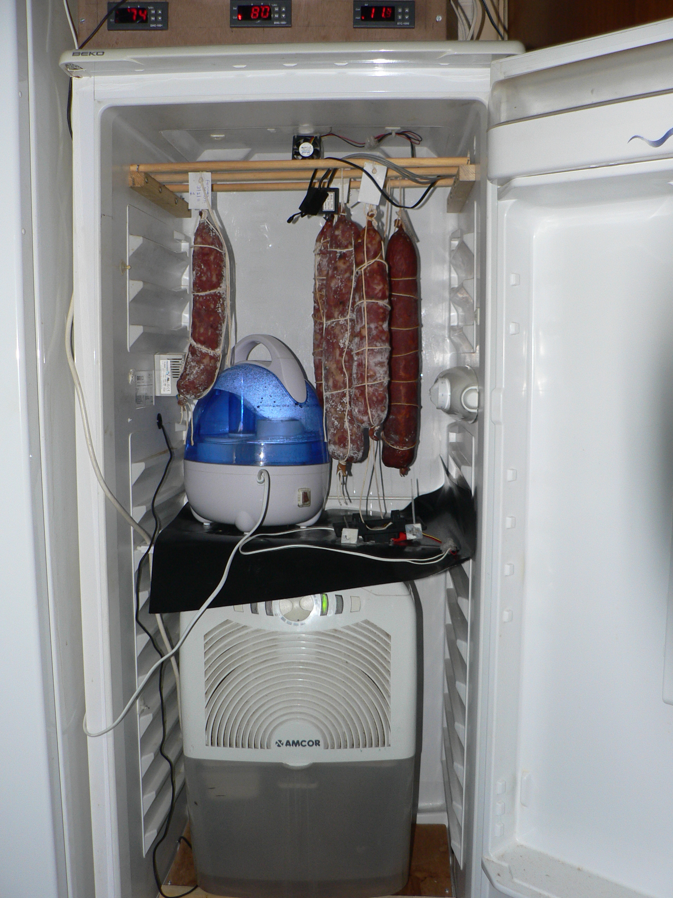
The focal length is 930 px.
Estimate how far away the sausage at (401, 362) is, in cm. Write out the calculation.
Edge pixels: (405, 229), (400, 472)
Actual span ≈ 37.6 cm
Span in the image = √((405 - 400)² + (472 - 229)²) = 243 px
Depth = focal length × actual span / span in the image = 930 × 37.6 / 243 = 143.9 cm
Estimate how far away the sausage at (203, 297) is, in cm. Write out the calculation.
Edge pixels: (207, 211), (184, 405)
Actual span ≈ 26.5 cm
Span in the image = √((207 - 184)² + (405 - 211)²) = 195 px
Depth = focal length × actual span / span in the image = 930 × 26.5 / 195 = 126.4 cm
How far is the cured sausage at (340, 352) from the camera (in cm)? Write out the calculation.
Edge pixels: (340, 213), (346, 461)
Actual span ≈ 35.8 cm
Span in the image = √((346 - 340)² + (461 - 213)²) = 248 px
Depth = focal length × actual span / span in the image = 930 × 35.8 / 248 = 134.2 cm
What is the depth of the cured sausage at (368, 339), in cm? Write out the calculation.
Edge pixels: (372, 216), (366, 428)
Actual span ≈ 28.9 cm
Span in the image = √((372 - 366)² + (428 - 216)²) = 212 px
Depth = focal length × actual span / span in the image = 930 × 28.9 / 212 = 126.8 cm
